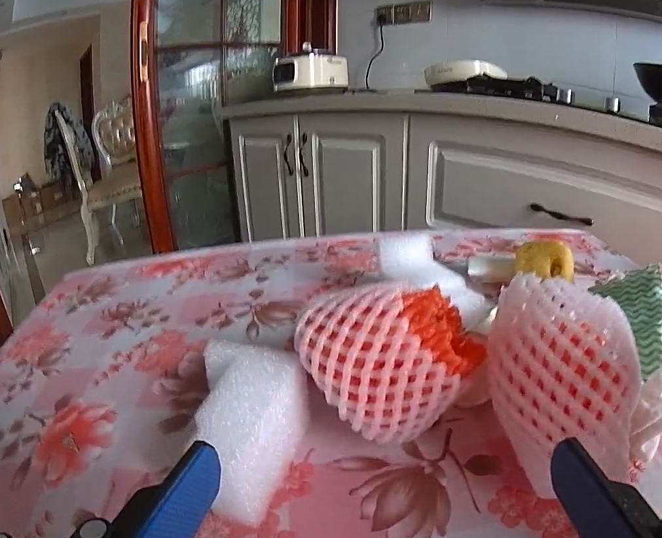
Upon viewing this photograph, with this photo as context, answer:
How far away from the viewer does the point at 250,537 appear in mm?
163

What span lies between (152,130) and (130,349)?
3.983 ft

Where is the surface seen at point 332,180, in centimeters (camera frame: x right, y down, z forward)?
(0.0, -24.6, 111.2)

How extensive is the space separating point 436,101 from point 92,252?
245.5 cm

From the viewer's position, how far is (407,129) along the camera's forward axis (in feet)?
2.886

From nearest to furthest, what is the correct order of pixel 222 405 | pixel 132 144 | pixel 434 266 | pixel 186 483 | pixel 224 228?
pixel 186 483 < pixel 222 405 < pixel 434 266 < pixel 224 228 < pixel 132 144

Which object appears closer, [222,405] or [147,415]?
[222,405]

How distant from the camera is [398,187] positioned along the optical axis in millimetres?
959

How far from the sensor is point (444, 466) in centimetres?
19.6

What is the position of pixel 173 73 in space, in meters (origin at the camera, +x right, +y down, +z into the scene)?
(-0.616, -0.759, 1.336)

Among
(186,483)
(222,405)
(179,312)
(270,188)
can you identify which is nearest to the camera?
(186,483)

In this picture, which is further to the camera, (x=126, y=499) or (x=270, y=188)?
(x=270, y=188)

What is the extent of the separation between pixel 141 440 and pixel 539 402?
9.28 inches

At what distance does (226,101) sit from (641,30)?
1.530 meters

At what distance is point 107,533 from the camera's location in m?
0.063

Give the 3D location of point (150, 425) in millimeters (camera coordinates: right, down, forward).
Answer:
(-125, 99, 239)

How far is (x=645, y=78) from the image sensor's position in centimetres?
62.7

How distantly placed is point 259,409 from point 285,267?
0.938 ft

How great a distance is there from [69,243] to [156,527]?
3717 mm

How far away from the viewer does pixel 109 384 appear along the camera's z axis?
0.921ft

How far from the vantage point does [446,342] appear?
0.588 ft

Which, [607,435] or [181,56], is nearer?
[607,435]

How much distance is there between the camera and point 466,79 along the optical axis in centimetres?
96.9
